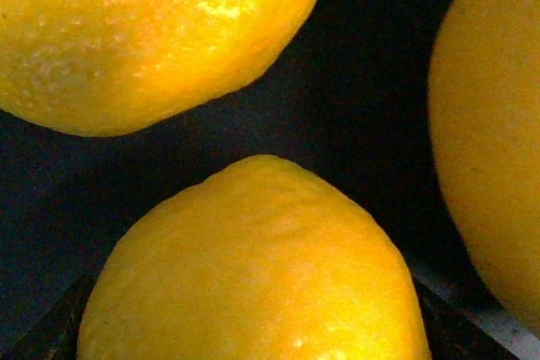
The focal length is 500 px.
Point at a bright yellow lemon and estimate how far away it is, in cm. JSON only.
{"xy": [251, 329], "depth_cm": 6.5}
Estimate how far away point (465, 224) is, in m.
0.081
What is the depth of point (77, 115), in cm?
9.5
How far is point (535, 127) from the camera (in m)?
0.066
